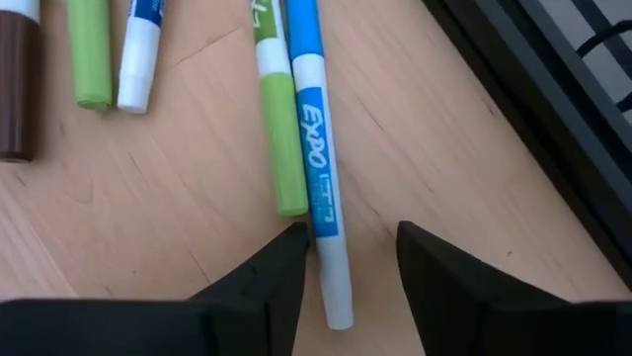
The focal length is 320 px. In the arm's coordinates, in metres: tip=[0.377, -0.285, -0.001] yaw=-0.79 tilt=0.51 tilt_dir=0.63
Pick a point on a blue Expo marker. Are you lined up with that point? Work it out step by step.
Blue Expo marker: pixel (318, 148)
Going straight down, the gripper lands at: (348, 233)
Offset right in the image: about -0.012 m
Offset up in the image: about 0.026 m
Image right, in the arm's axes = (cos(yaw), sin(yaw)) = (cos(-0.79), sin(-0.79)) = (0.704, -0.710)
Image up, in the arm's axes = (-sin(yaw), cos(yaw)) = (0.710, 0.704)
Move = offset right * image right + offset up * image up = -0.012 * (0.704, -0.710) + 0.026 * (0.710, 0.704) = (0.010, 0.027) m
New position = tip + move = (0.377, -0.285) + (0.010, 0.027) = (0.387, -0.258) m
Length of the move = sqrt(0.010^2 + 0.027^2) = 0.029 m
Lined up (within 0.02 m)? 0.029 >= 0.02, so no
